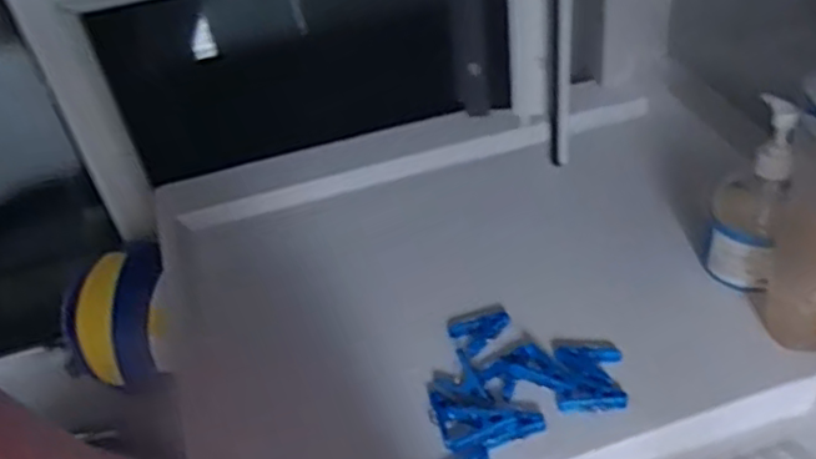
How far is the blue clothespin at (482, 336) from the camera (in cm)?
70.6
